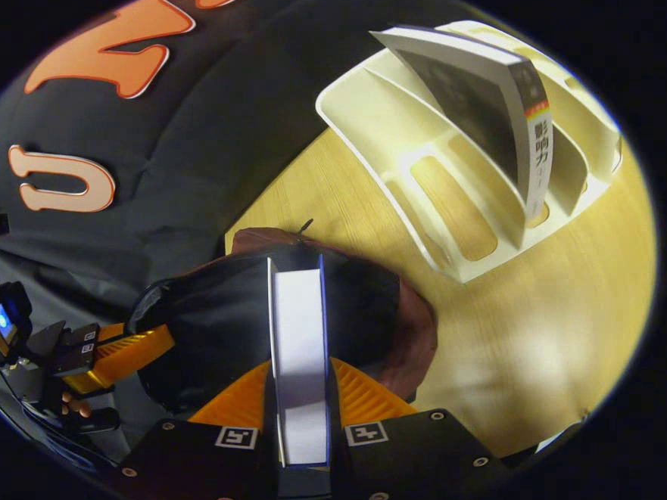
The z-distance from the camera to the blue book located at (297, 338) is 13.6cm.
For the bookshelf located at (434, 156) versus the surface at (300, 328), the deeper object is the bookshelf located at (434, 156).
The bookshelf located at (434, 156) and the surface at (384, 327) sit about 27.8cm from each other.
